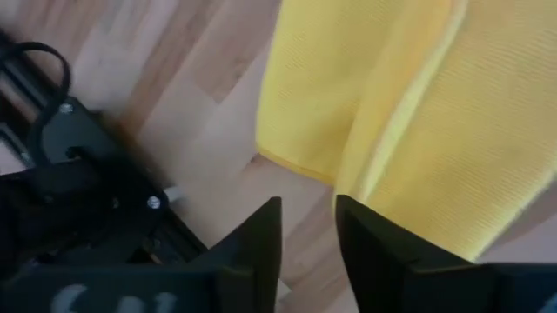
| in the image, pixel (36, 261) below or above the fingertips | Below. |
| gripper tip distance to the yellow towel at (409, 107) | 8.5 cm. |
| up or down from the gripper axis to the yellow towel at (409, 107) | Up. |
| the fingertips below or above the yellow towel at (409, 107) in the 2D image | Below. |
